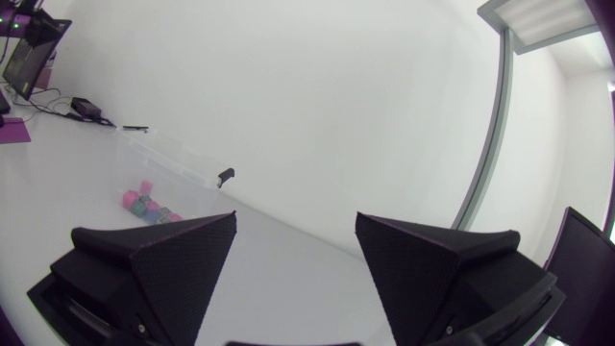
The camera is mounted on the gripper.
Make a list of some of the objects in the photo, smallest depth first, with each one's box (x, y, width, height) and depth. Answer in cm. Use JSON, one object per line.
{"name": "clear plastic bin", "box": [114, 130, 120, 89], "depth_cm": 37.3}
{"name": "pink cube", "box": [140, 180, 13, 15], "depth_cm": 37.8}
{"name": "pink cube", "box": [122, 190, 17, 20], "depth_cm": 38.6}
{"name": "teal cube", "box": [130, 200, 17, 18], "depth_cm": 39.5}

